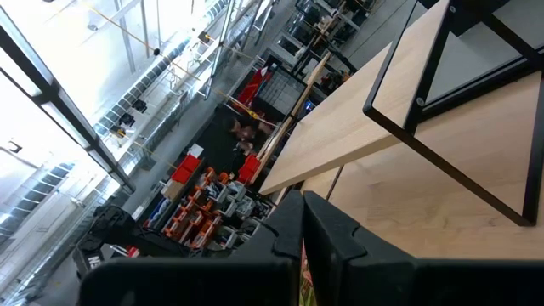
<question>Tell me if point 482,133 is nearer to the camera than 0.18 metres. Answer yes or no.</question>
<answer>no</answer>
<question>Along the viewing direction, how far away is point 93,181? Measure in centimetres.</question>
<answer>It's roughly 339.3 centimetres from the lens.</answer>
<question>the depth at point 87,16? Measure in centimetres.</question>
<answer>Depth: 242.3 centimetres.</answer>
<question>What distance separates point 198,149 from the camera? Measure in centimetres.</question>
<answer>Around 393.7 centimetres.</answer>
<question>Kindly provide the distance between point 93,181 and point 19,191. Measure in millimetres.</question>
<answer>Estimated: 692 millimetres.</answer>
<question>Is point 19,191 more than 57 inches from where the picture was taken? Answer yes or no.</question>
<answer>yes</answer>
